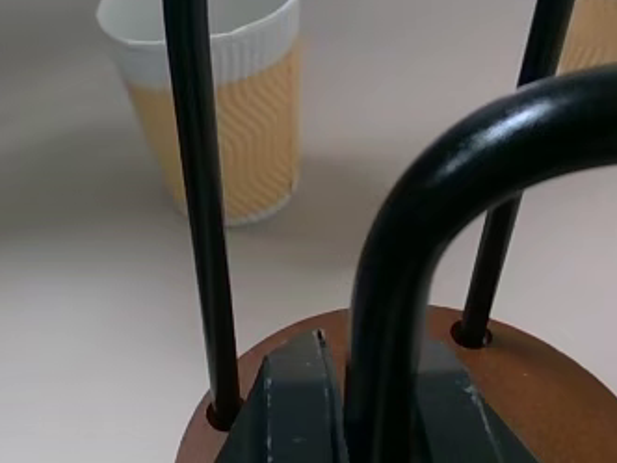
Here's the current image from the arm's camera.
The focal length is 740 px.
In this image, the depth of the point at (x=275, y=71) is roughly 26 cm.
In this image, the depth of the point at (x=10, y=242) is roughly 30 cm.
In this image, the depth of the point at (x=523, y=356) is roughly 16 cm.
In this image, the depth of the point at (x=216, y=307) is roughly 12 cm.
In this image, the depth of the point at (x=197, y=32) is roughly 9 cm.
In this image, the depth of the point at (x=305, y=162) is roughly 32 cm.
